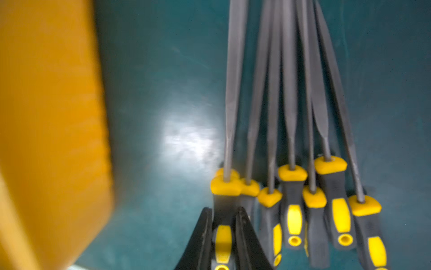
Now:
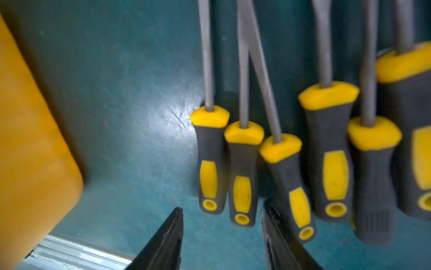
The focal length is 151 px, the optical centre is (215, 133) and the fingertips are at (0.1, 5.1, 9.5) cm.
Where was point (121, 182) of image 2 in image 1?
[143, 210]
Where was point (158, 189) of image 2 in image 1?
[173, 218]
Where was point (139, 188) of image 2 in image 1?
[158, 216]
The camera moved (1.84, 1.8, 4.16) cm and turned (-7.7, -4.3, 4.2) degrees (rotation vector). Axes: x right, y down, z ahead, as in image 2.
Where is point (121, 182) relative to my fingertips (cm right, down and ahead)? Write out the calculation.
In image 1: (143, 210)
Lens distortion: small
With the camera's turn undone = (143, 210) rotated by (7.7, 4.3, -4.2) degrees = (165, 188)
Parallax in x = 165 - 121 = 44 px
Pixels from centre = 165 - 215 = -50 px
Depth = (focal length · move right - pixels from centre · move ahead) / parallax = (151 · 1.84 - (-50) · 4.16) / 44 = (277.84 - (-208)) / 44 = 485.84 / 44 = 11.0 cm
Right of the camera ≈ -6.8 cm
Down from the camera ≈ 3.3 cm
Offset = (right, down, depth) - fingertips = (-6.8, 3.3, 11.0) - (0.1, 5.1, 9.5) = (-6.9, -1.8, 1.5) cm
Between the fingers? no
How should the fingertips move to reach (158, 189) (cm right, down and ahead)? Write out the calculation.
In image 1: (173, 218)
Lens distortion: small
With the camera's turn undone = (173, 218) rotated by (7.7, 4.3, -4.2) degrees = (192, 194)
Parallax in x = 192 - 158 = 34 px
Pixels from centre = 192 - 215 = -23 px
Depth = (focal length · move right - pixels from centre · move ahead) / parallax = (151 · 1.84 - (-23) · 4.16) / 34 = (277.84 - (-95.68)) / 34 = 373.52 / 34 = 11.0 cm
Right of the camera ≈ -4.2 cm
Down from the camera ≈ 3.8 cm
Offset = (right, down, depth) - fingertips = (-4.2, 3.8, 11.0) - (0.1, 5.1, 9.5) = (-4.3, -1.3, 1.5) cm
Between the fingers? no
